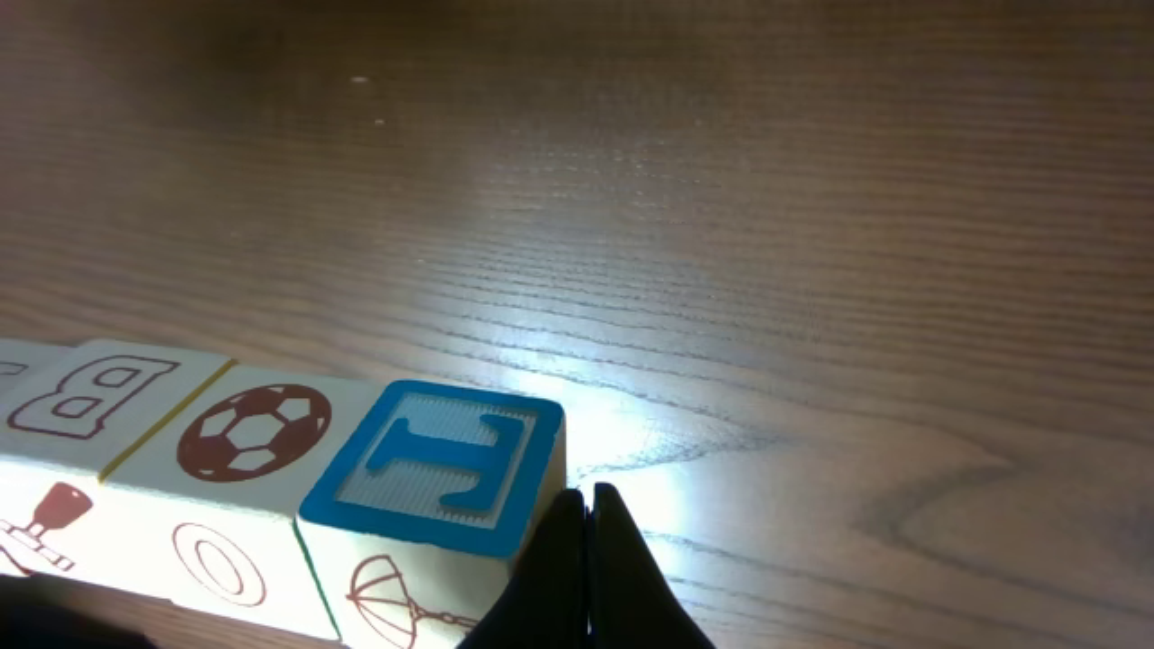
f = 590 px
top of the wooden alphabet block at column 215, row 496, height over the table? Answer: 16.4 cm
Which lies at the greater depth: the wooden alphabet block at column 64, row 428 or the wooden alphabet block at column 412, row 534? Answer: The wooden alphabet block at column 64, row 428
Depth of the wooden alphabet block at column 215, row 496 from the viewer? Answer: 8.9 cm
